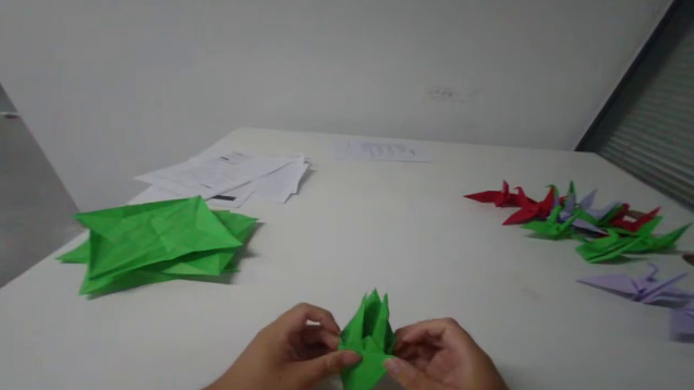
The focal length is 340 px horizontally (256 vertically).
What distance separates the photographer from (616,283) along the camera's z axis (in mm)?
490

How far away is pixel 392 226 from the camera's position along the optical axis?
61.2 centimetres

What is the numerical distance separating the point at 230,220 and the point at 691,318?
664mm

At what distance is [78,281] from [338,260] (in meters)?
0.34

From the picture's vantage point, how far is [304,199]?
2.263 ft

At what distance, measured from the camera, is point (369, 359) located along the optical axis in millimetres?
284

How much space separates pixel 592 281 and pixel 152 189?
0.80m

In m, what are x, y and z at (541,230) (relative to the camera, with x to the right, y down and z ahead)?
(0.342, 0.085, 0.613)

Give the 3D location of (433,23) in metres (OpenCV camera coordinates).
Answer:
(0.252, -0.660, 1.110)

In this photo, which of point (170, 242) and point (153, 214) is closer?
point (170, 242)

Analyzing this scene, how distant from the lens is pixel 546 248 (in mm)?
574

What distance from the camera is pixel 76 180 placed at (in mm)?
1308

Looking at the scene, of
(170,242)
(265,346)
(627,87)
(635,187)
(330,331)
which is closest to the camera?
(265,346)

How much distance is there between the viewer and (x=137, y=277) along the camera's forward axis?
0.43 meters

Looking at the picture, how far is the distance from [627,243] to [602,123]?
0.77 metres

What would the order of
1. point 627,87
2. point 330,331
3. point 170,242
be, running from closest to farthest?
1. point 330,331
2. point 170,242
3. point 627,87

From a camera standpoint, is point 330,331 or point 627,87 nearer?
point 330,331

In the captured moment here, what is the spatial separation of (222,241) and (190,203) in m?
0.14

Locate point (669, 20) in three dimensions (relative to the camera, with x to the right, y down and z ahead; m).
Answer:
(0.815, -0.576, 0.972)

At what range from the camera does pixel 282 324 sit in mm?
279

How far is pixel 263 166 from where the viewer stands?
81.0cm

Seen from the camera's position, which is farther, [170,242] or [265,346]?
[170,242]

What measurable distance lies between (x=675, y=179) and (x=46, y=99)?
183.3 cm
